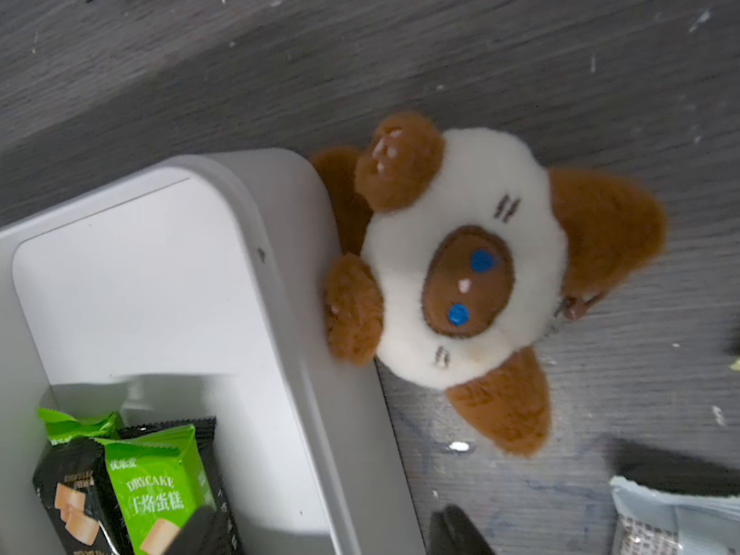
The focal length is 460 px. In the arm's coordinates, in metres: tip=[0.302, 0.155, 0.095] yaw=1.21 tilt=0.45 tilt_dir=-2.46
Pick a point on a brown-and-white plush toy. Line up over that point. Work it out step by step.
Brown-and-white plush toy: at (471, 272)
Spot straight below the gripper: (433, 355)
Offset right in the image: about 0.015 m
Offset up in the image: about 0.041 m
Image right, in the arm's axes = (cos(yaw), sin(yaw)) = (cos(1.21), sin(1.21)) = (0.353, 0.936)
Image up, in the arm's axes = (-sin(yaw), cos(yaw)) = (-0.936, 0.353)
Move = offset right * image right + offset up * image up = 0.015 * (0.353, 0.936) + 0.041 * (-0.936, 0.353) = (-0.033, 0.029) m
New position = tip + move = (0.302, 0.155) + (-0.033, 0.029) = (0.269, 0.184) m
Distance to move = sqrt((-0.033)^2 + 0.029^2) = 0.044 m
Lined up to begin with (within 0.02 m)? 0.044 >= 0.02, so no
